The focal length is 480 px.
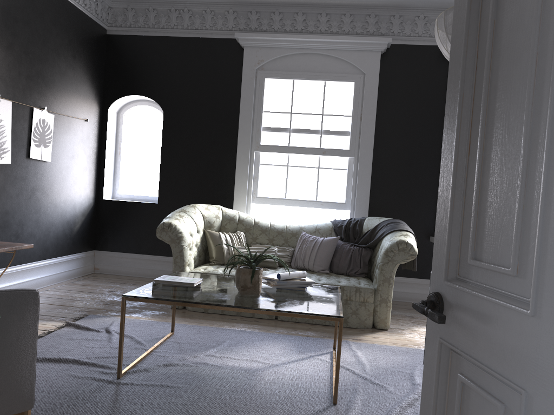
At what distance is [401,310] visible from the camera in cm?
594

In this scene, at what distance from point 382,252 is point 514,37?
3.94 m

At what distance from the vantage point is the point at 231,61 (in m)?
6.72

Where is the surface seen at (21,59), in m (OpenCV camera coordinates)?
(-2.73, -1.68, 5.12)

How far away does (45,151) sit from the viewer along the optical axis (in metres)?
5.65

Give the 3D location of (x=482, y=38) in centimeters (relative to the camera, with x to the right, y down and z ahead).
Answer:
(55, -48, 129)

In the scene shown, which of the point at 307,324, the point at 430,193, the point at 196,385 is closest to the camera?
the point at 196,385

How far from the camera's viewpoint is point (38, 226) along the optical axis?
5649 millimetres

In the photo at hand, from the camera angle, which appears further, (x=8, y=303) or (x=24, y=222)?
(x=24, y=222)

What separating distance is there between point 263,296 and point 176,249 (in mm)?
2012

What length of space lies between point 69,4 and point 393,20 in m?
4.13

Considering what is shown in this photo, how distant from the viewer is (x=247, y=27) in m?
6.64

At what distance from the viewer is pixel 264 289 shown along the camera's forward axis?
12.1 ft

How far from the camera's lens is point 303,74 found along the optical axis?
6.50 meters

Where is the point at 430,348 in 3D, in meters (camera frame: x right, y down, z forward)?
(0.46, 0.39, 1.42)

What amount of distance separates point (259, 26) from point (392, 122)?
2263 millimetres

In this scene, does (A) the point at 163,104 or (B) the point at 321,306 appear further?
(A) the point at 163,104

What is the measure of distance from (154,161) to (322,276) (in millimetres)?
3368

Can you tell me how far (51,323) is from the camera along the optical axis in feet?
14.1

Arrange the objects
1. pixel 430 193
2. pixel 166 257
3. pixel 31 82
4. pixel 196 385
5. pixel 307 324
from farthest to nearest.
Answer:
pixel 166 257 → pixel 430 193 → pixel 31 82 → pixel 307 324 → pixel 196 385

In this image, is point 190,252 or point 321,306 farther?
point 190,252

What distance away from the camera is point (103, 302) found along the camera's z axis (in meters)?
5.25

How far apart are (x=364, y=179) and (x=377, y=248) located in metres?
1.32
